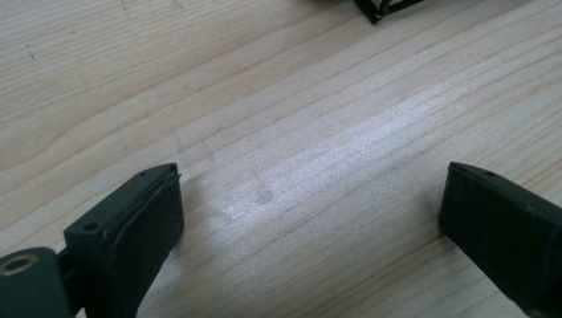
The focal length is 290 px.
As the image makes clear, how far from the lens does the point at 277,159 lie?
0.108 meters

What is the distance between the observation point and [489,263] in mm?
69

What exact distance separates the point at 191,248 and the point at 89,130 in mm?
63

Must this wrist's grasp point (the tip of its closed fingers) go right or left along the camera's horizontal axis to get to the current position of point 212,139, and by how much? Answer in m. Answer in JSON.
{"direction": "left", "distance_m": 0.036}

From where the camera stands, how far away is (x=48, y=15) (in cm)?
12.8

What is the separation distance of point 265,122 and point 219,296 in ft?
0.210

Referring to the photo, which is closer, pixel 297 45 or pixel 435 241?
pixel 435 241

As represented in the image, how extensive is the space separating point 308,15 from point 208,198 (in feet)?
0.295

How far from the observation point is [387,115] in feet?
0.370

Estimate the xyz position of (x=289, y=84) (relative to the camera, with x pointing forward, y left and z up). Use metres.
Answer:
(0.117, -0.003, 0.031)

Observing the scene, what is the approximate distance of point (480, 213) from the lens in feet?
0.230

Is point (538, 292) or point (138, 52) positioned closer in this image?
point (538, 292)

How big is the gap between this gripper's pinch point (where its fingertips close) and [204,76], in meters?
0.059

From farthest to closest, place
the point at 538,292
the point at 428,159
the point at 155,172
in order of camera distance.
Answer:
the point at 428,159, the point at 155,172, the point at 538,292

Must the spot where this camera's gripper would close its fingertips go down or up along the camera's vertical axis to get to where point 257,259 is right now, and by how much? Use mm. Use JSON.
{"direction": "down", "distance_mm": 27}

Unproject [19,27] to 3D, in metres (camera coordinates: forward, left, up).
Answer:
(0.127, 0.116, 0.058)

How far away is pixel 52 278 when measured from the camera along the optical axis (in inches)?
1.97

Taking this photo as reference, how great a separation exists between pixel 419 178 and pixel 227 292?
0.258 feet

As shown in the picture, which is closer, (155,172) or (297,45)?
(155,172)

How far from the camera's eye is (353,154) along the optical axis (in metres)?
0.108

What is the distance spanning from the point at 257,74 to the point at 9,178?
10.2 centimetres

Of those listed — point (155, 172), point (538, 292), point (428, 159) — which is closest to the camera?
point (538, 292)

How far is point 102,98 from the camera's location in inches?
4.59

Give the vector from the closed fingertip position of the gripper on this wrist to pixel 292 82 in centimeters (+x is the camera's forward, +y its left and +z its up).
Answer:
(0.4, 0.5, 3.9)

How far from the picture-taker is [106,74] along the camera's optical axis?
12.0 cm

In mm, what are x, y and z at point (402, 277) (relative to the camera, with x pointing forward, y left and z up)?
(96, -40, -40)

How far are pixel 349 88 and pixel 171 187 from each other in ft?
0.255
